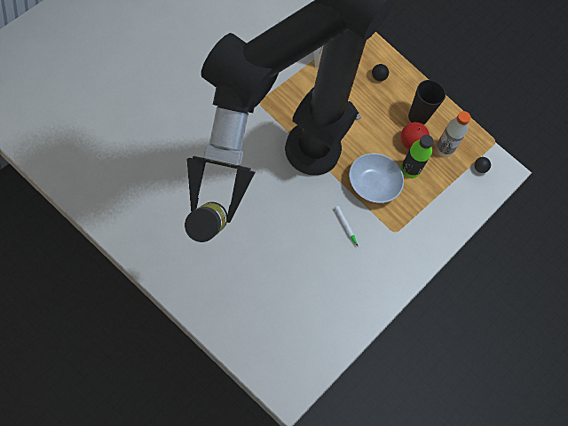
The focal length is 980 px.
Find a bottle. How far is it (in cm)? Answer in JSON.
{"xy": [417, 157], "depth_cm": 225.7}
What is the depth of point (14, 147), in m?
2.21
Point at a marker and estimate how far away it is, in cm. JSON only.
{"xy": [345, 224], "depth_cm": 224.6}
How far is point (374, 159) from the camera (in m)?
2.32
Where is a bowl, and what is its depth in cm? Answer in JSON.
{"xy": [376, 177], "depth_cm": 232.2}
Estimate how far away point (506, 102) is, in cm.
325.1
